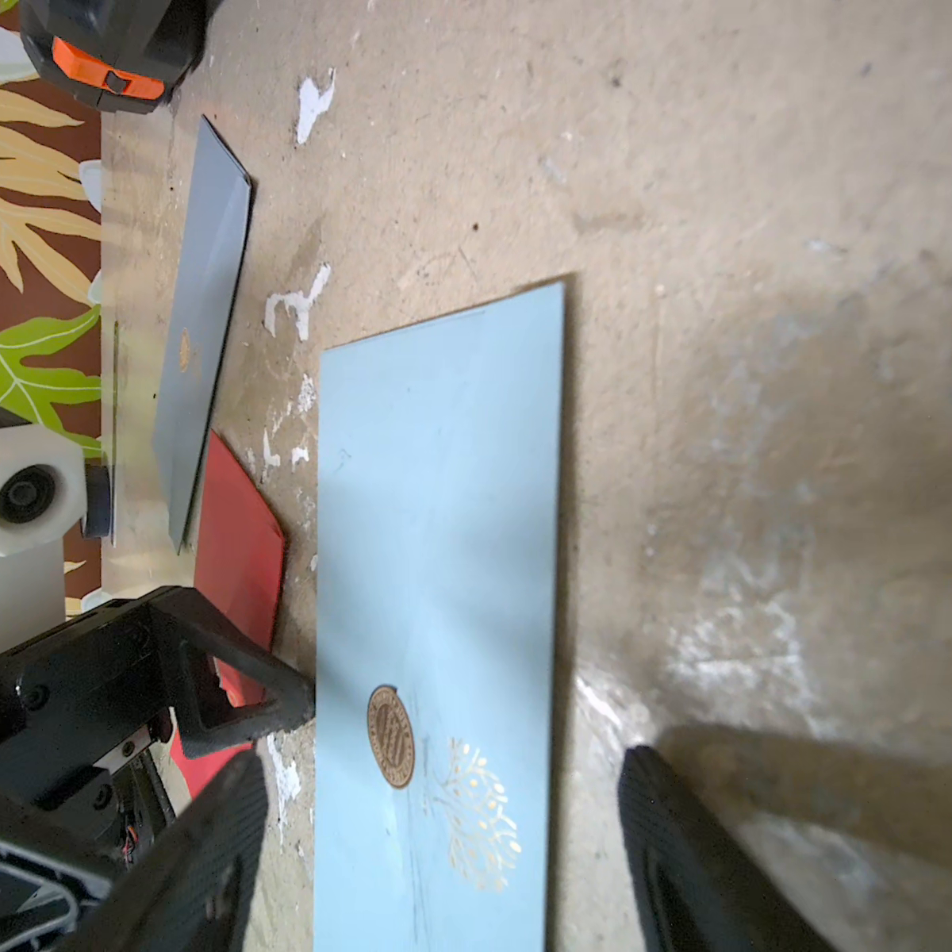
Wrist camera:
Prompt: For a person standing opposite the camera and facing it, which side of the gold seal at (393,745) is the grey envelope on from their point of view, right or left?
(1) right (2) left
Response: (1)

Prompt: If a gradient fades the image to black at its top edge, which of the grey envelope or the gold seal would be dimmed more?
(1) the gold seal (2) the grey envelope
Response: (2)

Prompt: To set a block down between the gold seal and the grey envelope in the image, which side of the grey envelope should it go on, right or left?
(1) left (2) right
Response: (2)

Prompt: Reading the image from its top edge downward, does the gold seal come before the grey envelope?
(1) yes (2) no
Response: (2)

